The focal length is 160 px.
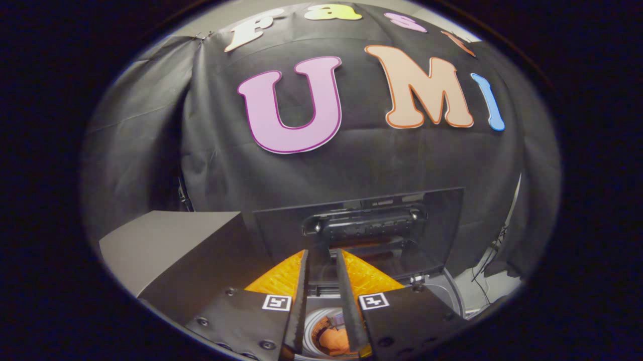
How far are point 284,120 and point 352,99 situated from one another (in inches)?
7.14

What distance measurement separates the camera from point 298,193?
45.9cm

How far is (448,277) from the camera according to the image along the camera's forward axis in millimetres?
214

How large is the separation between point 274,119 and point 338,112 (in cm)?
17.0

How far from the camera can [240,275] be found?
19.8 centimetres

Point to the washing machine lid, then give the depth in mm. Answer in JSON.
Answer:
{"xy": [362, 230], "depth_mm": 220}

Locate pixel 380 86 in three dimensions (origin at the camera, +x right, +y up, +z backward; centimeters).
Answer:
(13.0, 27.6, -30.9)

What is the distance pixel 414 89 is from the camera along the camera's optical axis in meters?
0.292

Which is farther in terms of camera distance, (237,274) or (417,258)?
(417,258)

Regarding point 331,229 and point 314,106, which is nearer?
point 331,229

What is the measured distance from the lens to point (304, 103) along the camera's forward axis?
1.175ft

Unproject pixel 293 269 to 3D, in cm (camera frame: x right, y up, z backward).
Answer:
(-2.4, -6.8, -10.3)

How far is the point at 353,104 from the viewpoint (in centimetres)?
33.9

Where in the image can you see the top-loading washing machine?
[444, 291]

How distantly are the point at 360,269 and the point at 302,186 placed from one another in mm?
366

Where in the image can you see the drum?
(314,328)

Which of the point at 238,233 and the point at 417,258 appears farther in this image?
the point at 417,258

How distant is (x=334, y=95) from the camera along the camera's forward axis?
332 mm

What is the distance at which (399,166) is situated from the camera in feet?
1.276

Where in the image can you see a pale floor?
[495, 286]

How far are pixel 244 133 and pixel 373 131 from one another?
355mm
